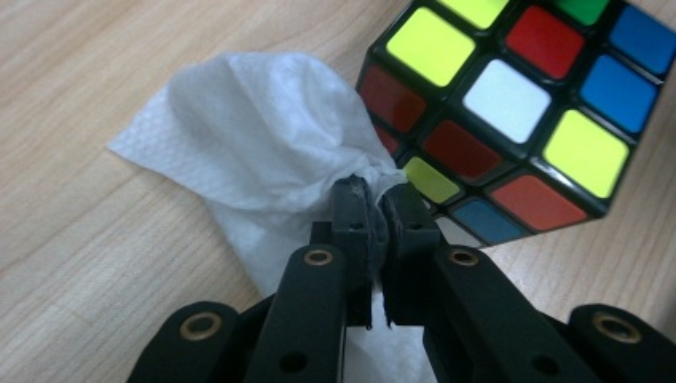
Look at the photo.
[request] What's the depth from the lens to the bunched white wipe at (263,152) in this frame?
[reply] Depth: 8.9 centimeters.
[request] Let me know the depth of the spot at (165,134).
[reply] Roughly 10.4 centimeters.
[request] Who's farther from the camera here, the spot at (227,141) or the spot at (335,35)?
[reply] It would be the spot at (335,35).
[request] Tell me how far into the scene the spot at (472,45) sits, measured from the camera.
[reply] Close to 7.2 centimeters.
